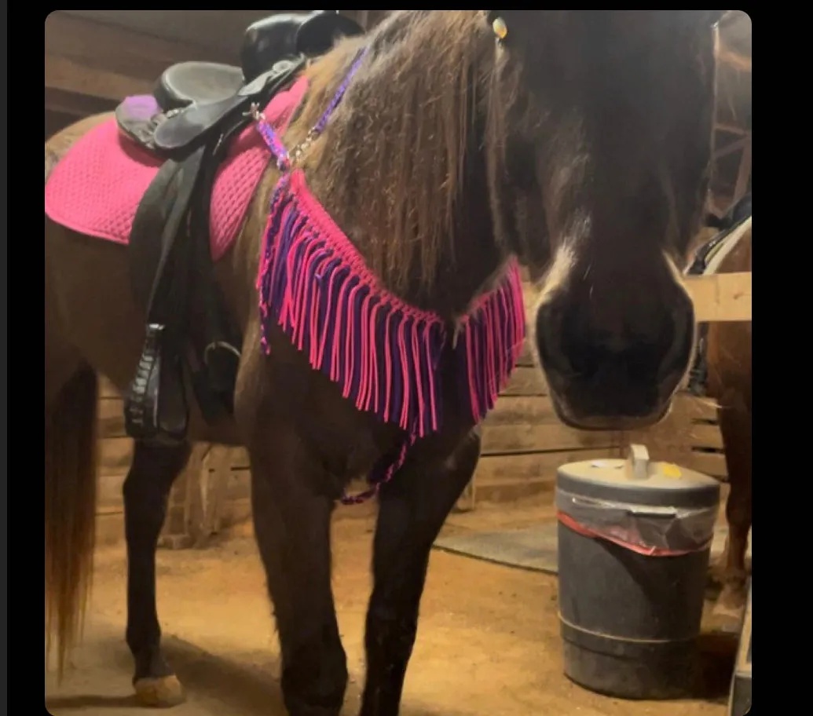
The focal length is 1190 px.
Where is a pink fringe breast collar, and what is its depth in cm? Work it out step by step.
Position in the image: (374, 317)
Endpoints: (257, 125), (478, 421)
Size in the image = sqrt((478 - 257)^2 + (421 - 125)^2) = 369 px
Physical size ≈ 85.8 cm
Distance from the camera = focal length * physical size / size in the image = 1190 * 85.8 / 369 = 276.7 cm
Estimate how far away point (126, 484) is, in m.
3.44
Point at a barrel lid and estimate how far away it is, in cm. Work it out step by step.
Position in the image: (639, 481)
Endpoints: (558, 473), (719, 489)
Size in the image = sqrt((719 - 558)^2 + (489 - 473)^2) = 162 px
Physical size ≈ 46.4 cm
Distance from the camera = focal length * physical size / size in the image = 1190 * 46.4 / 162 = 340.8 cm
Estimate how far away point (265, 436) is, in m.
2.81
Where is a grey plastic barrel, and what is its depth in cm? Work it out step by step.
Position in the image: (631, 572)
Endpoints: (631, 696), (634, 445)
Size in the image = sqrt((634 - 631)^2 + (696 - 445)^2) = 251 px
Physical size ≈ 74.0 cm
Distance from the camera = focal length * physical size / size in the image = 1190 * 74.0 / 251 = 350.8 cm
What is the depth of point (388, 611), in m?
3.05
